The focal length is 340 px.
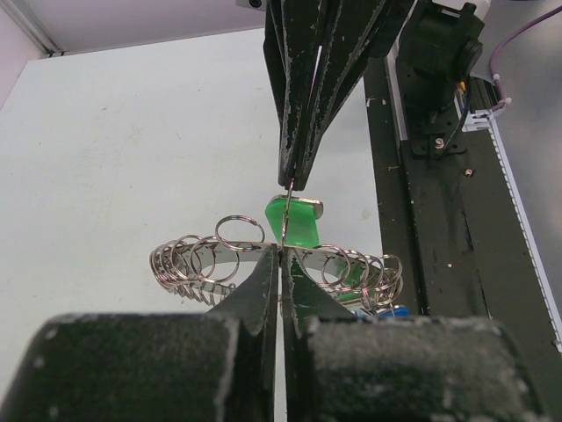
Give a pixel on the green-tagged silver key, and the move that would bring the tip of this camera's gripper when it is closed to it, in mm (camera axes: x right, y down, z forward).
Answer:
(294, 224), offset (7, -12, 21)

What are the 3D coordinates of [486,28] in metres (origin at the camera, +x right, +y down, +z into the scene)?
(0.332, -0.303, 0.555)

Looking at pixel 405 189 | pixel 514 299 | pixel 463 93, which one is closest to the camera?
pixel 514 299

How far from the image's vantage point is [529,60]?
509 mm

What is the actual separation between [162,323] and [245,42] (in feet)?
2.333

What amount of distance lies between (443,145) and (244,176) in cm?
27.5

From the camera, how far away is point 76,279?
1.522 feet

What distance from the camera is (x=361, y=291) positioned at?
0.678ft

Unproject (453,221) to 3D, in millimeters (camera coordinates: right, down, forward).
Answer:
(203, 9, 408)

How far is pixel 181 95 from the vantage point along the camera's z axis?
612 mm

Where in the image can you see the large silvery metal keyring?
[198,261]

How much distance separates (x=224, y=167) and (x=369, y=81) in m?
0.271

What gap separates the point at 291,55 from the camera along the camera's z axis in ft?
0.405

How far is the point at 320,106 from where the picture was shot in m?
0.129

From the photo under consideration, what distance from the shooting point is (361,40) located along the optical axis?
123mm

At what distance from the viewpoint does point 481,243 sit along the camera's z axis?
39.0 centimetres

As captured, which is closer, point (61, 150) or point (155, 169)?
point (155, 169)

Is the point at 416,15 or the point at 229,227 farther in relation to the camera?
the point at 229,227
